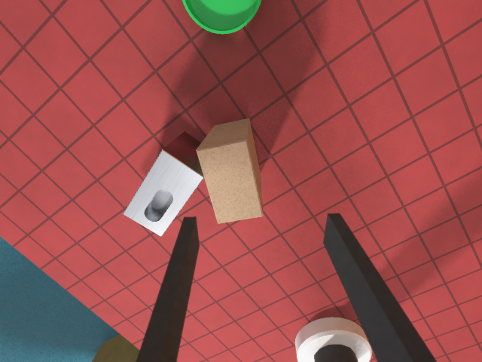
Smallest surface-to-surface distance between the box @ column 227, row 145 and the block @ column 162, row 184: 5 mm
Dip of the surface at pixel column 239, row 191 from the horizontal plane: 0 deg
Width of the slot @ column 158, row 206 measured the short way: 14 mm
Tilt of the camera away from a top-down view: 23 deg
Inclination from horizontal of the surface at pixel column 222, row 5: 0 deg
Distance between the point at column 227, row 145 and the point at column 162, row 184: 65 mm
